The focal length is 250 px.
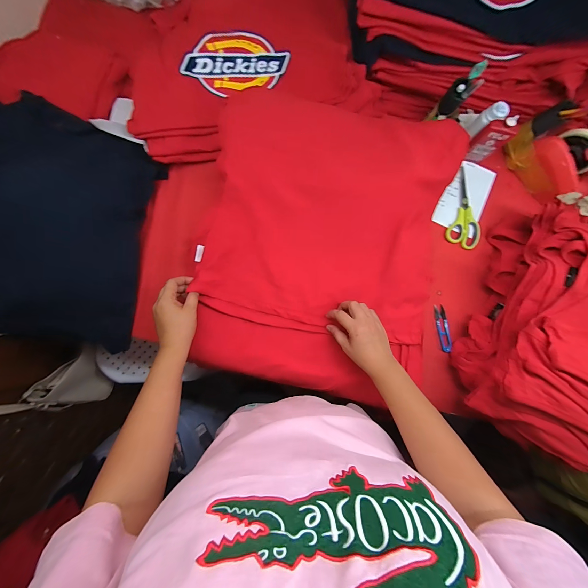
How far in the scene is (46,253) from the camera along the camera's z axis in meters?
0.52

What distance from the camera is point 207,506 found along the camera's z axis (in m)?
0.21

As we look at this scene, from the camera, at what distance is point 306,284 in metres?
0.54

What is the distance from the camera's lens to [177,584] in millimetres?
166

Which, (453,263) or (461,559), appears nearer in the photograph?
(461,559)

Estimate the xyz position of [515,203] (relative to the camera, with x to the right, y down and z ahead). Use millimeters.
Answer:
(477, -196, 547)

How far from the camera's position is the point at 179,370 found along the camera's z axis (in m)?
0.44

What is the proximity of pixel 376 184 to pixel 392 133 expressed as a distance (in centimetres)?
11.5

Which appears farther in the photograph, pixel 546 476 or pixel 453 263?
pixel 546 476

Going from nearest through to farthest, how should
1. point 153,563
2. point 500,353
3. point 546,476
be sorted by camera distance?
point 153,563 < point 500,353 < point 546,476

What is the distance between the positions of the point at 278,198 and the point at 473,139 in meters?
0.43

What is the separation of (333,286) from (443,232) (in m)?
0.29

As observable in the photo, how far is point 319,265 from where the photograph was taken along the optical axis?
0.54 metres

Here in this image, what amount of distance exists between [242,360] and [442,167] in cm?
55.8

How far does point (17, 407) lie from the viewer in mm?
612

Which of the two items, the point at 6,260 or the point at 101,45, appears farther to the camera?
the point at 101,45

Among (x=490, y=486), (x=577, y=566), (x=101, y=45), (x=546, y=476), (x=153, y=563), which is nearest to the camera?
(x=153, y=563)

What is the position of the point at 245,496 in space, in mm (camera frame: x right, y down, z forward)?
(-42, 172, 216)

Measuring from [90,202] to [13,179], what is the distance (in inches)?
4.32

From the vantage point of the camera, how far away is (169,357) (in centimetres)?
43.3

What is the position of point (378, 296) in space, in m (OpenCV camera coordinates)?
(0.180, 0.005, 0.540)

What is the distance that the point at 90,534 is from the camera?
0.23 m

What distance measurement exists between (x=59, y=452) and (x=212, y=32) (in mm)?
1218
